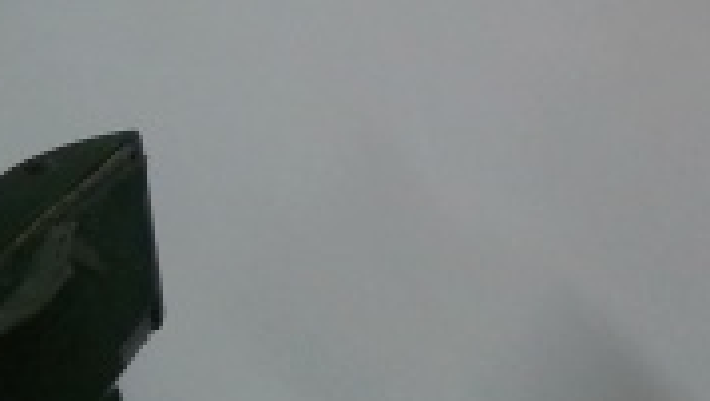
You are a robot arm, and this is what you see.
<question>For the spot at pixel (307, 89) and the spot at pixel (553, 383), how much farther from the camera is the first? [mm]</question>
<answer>43 millimetres</answer>
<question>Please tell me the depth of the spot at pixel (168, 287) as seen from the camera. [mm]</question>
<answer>180 millimetres</answer>
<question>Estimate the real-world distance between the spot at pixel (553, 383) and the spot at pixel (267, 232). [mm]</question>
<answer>65 millimetres</answer>
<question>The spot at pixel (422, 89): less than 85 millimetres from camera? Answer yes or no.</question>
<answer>no</answer>
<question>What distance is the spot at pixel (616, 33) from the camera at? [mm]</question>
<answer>189 millimetres</answer>
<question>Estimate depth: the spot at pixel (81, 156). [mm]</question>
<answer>89 millimetres</answer>
